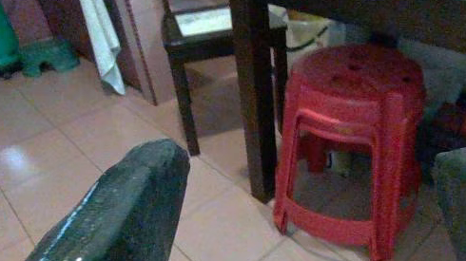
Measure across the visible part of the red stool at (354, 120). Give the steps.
Actual size: about 46.7 cm
Edge pixels: (340, 243), (364, 46)
Size in the image = sqrt((364 - 340)^2 + (243 - 46)^2) = 198 px
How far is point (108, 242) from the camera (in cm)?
6.1
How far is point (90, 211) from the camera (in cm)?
6.6
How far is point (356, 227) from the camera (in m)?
0.871
